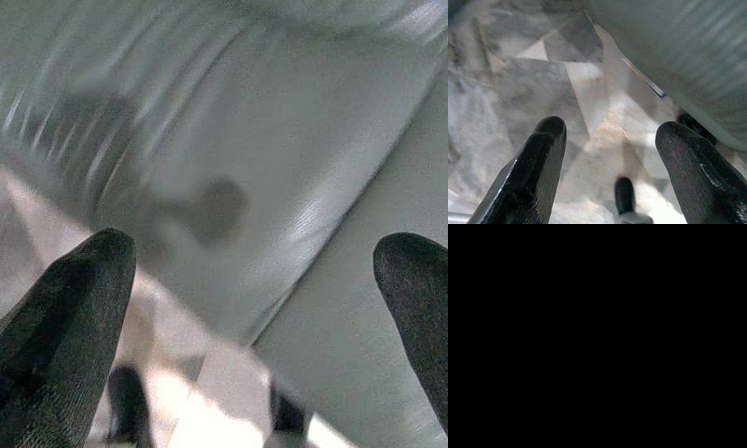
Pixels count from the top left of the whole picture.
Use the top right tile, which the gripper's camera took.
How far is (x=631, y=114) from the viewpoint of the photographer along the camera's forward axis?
0.701 metres

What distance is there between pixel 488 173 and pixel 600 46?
0.667m

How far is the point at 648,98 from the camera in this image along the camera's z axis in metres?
0.706

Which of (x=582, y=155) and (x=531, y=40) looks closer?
(x=582, y=155)

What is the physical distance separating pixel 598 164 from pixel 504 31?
2.349ft

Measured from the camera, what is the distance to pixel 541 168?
2.48 inches

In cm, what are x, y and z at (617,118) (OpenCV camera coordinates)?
(6.9, 2.9, 70.4)

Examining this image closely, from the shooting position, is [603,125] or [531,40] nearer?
[603,125]

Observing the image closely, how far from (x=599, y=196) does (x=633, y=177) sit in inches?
5.30

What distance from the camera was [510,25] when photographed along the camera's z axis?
85.8 centimetres

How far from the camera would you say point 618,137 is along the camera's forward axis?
2.265 feet

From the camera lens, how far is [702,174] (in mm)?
64

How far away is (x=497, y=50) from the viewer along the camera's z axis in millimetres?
845

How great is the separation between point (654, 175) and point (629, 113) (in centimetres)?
23.2

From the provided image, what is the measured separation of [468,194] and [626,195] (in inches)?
23.84

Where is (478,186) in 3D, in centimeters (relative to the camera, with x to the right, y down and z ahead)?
(-46.5, 29.5, 73.4)

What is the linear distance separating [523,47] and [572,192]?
2.079 ft

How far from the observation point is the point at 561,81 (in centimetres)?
76.1

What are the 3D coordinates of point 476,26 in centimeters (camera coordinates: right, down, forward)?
(-56.0, -38.9, 87.8)

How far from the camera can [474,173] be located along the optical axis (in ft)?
2.445
